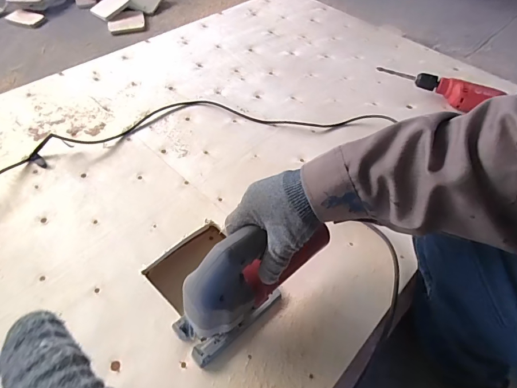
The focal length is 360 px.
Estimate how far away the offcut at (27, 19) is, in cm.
147.3
